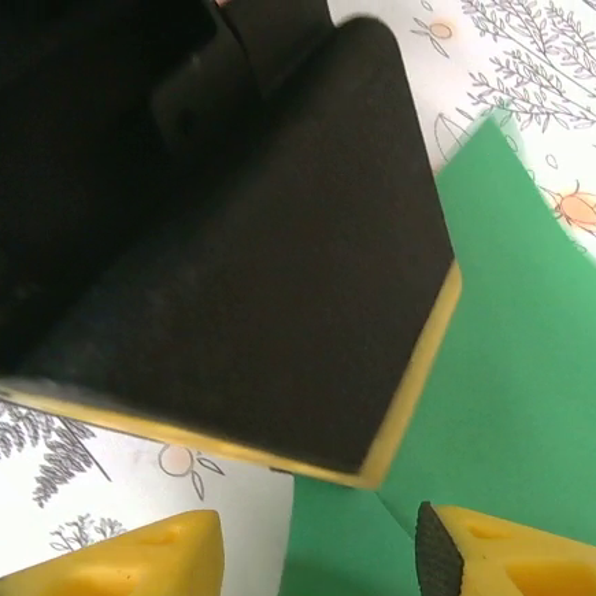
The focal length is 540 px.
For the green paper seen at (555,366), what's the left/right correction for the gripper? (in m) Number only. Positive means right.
0.068

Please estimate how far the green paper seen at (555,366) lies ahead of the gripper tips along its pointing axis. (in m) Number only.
0.065

